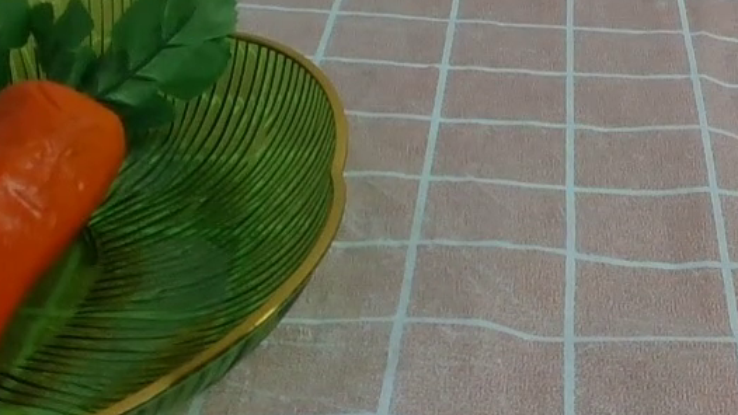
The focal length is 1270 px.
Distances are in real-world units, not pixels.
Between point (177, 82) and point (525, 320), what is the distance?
131 mm

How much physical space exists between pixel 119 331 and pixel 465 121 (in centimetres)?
15.2

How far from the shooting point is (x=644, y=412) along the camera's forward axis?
13.00 inches

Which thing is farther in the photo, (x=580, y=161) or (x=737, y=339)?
(x=580, y=161)

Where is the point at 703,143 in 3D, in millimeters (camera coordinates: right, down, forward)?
(118, -23, 442)

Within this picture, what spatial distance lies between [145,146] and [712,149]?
19.2cm

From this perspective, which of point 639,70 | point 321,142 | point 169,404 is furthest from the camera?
point 639,70

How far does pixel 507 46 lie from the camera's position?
1.637 ft

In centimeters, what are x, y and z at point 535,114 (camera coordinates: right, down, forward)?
(6.0, -3.4, 45.8)

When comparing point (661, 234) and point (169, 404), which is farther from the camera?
point (661, 234)

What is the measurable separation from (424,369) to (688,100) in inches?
7.16

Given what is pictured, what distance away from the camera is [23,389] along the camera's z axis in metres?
0.343

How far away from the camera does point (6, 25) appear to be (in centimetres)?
40.5

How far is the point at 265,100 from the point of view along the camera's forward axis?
405 mm

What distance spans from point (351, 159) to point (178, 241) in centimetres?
6.9

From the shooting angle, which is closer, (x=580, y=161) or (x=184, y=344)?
(x=184, y=344)

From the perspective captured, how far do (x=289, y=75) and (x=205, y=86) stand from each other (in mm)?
29

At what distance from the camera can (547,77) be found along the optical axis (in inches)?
18.89

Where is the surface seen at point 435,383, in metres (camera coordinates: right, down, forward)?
(0.018, 0.047, 0.339)

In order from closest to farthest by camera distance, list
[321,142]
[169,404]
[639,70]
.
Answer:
[169,404], [321,142], [639,70]

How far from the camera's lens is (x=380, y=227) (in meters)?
0.398

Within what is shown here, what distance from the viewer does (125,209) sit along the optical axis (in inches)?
16.02

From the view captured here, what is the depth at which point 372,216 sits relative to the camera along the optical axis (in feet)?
1.322
